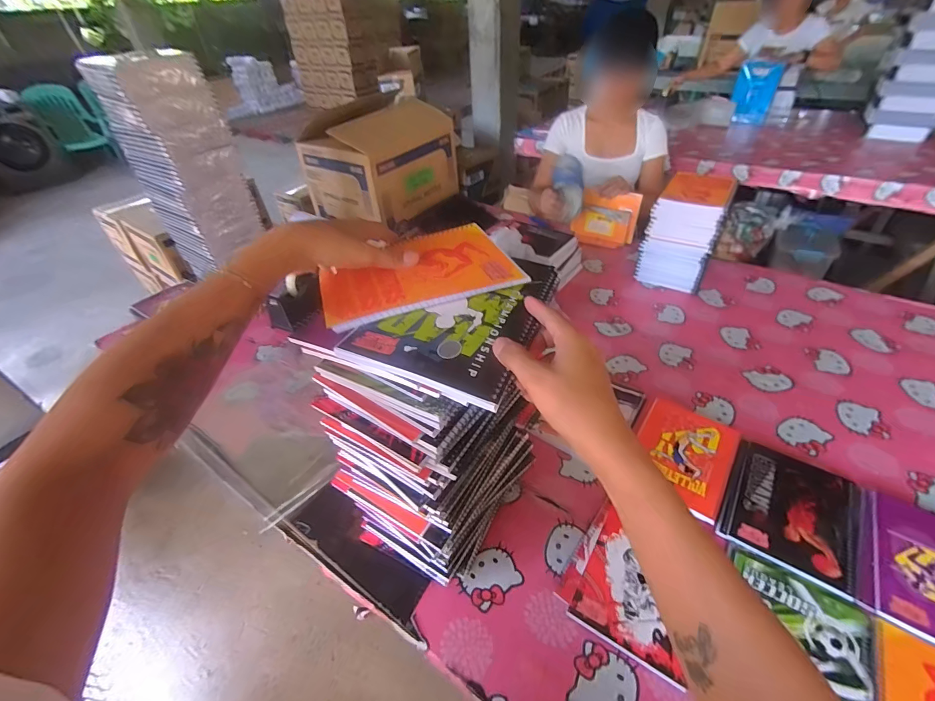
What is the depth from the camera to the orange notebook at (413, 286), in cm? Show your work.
Opposite edges: (323, 314), (517, 263)
Real size parallel to the image plane ~ 21.3 cm
Apparent size = sqrt((517 - 323)**2 + (314 - 263)**2) = 201 px
Focal length ~ 410 px
Distance from the camera = focal length * real size / apparent size = 410 * 21.3 / 201 = 43.4 cm
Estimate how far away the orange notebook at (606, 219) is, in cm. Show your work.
Opposite edges: (570, 224), (637, 224)
Real size parallel to the image plane ~ 20.6 cm
Apparent size = 637 - 570 = 67 px
Distance from the camera = focal length * real size / apparent size = 410 * 20.6 / 67 = 126.1 cm
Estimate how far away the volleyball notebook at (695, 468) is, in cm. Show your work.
Opposite edges: (637, 432), (730, 473)
Real size parallel to the image plane ~ 17.6 cm
Apparent size = sqrt((730 - 637)**2 + (473 - 432)**2) = 102 px
Distance from the camera = focal length * real size / apparent size = 410 * 17.6 / 102 = 70.7 cm
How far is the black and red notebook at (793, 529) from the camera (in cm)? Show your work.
Opposite edges: (730, 474), (871, 530)
Real size parallel to the image plane ~ 22.8 cm
Apparent size = sqrt((871 - 730)**2 + (530 - 474)**2) = 152 px
Distance from the camera = focal length * real size / apparent size = 410 * 22.8 / 152 = 61.5 cm
